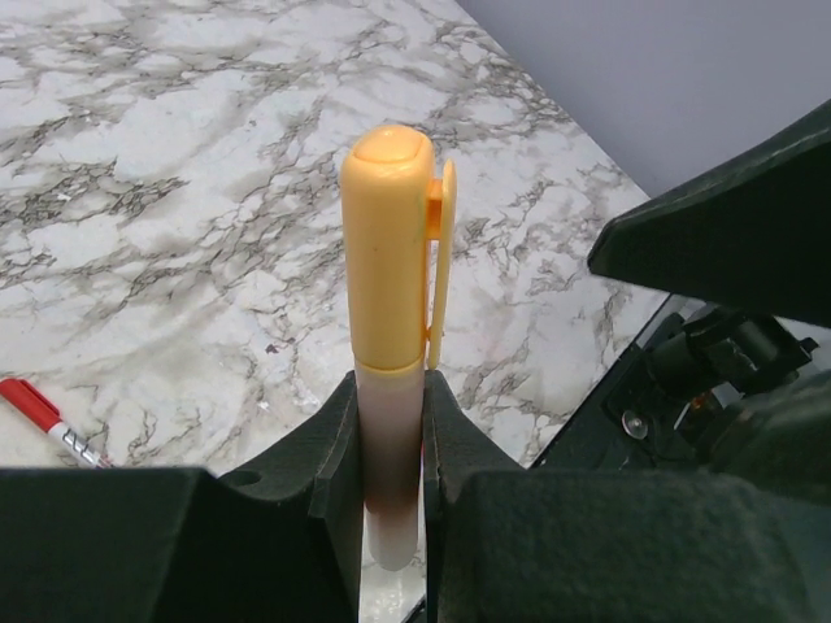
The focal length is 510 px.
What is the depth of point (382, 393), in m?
0.102
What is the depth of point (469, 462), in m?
0.082
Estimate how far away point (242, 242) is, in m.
0.431
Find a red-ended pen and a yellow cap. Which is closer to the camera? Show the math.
Red-ended pen: pixel (16, 390), depth ≈ 30.6 cm
Yellow cap: pixel (399, 208), depth ≈ 7.8 cm
Comparison: 7.8 < 30.6
Answer: yellow cap
